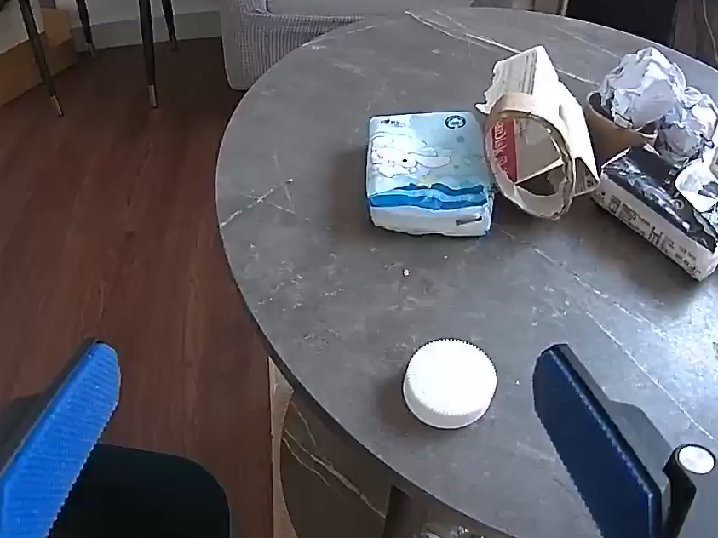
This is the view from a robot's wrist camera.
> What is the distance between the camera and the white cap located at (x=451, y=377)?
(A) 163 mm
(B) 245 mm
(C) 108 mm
(A) 163 mm
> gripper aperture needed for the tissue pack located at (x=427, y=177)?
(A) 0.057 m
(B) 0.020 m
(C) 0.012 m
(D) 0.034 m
(A) 0.057 m
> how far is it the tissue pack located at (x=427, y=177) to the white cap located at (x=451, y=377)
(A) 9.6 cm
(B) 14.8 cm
(A) 9.6 cm
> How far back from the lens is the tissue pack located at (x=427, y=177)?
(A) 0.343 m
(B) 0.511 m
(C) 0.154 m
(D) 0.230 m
(D) 0.230 m
